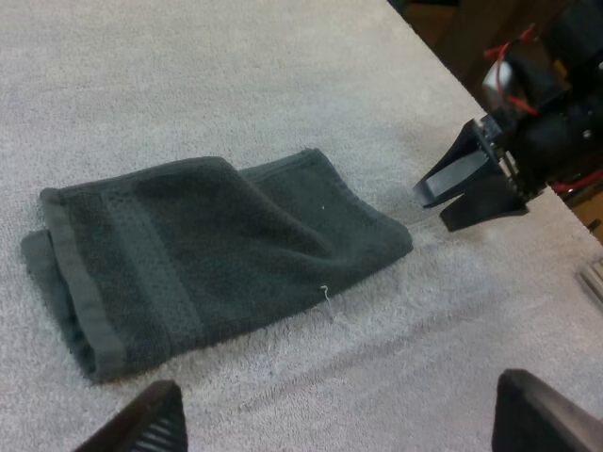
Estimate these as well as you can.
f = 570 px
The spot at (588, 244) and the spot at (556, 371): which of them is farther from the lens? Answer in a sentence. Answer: Depth comparison of the spot at (588, 244) and the spot at (556, 371): the farther is the spot at (588, 244).
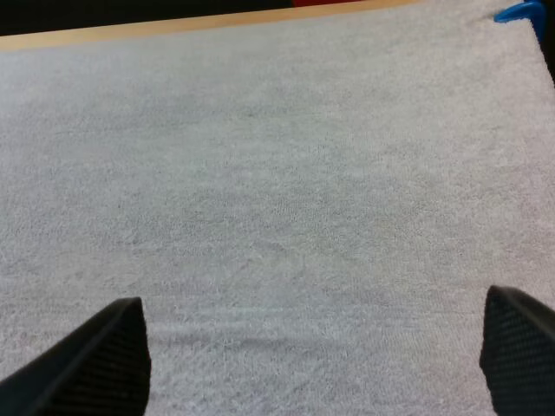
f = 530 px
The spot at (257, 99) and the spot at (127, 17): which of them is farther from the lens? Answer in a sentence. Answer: Depth comparison of the spot at (257, 99) and the spot at (127, 17): the farther is the spot at (127, 17).
